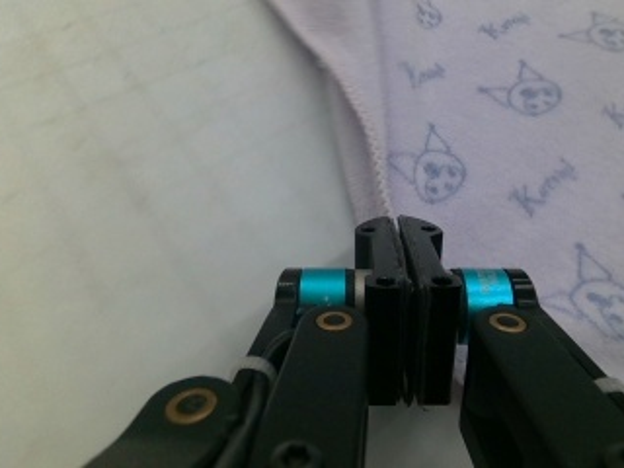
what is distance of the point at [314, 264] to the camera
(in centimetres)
11.9

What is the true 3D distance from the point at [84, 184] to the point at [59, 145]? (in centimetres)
2.0

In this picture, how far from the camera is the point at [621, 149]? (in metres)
0.143

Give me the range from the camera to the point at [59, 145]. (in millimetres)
142

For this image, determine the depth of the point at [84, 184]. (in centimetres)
13.3

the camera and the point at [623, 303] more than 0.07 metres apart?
yes

